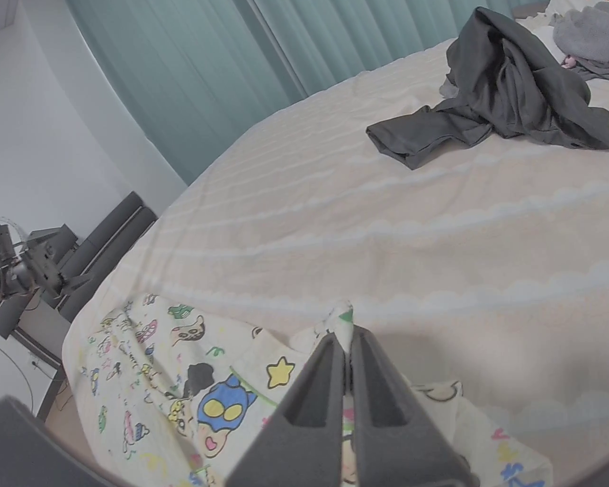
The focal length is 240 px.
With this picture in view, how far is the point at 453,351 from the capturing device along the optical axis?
0.129 m

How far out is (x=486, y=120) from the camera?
221mm

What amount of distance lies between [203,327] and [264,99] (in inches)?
64.88

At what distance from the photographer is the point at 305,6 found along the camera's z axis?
3.201ft

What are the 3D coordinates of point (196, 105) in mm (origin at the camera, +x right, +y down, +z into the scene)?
(-900, -1056, 1705)

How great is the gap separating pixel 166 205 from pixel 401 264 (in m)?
2.529

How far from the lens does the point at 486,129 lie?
0.717 ft

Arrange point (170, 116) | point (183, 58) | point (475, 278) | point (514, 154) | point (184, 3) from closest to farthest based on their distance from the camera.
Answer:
point (475, 278), point (514, 154), point (184, 3), point (183, 58), point (170, 116)

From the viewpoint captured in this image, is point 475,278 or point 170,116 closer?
point 475,278

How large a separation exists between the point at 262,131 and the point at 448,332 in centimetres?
113.1

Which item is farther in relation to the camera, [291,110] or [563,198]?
[291,110]

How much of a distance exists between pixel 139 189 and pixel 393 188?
2.461 metres

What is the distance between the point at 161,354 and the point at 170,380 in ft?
0.147

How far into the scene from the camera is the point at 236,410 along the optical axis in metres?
0.155

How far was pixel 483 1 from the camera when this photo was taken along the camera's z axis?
64.6 centimetres

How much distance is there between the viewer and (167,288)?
16.39 inches

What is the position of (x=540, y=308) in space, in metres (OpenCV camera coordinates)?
(0.140, 0.046, 0.107)

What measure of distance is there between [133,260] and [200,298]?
0.542m

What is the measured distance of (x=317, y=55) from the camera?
3.876 feet

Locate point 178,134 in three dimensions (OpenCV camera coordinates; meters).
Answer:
(-1.169, -0.933, 1.974)

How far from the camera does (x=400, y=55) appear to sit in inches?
40.59

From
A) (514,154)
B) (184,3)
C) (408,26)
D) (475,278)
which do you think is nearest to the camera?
(475,278)
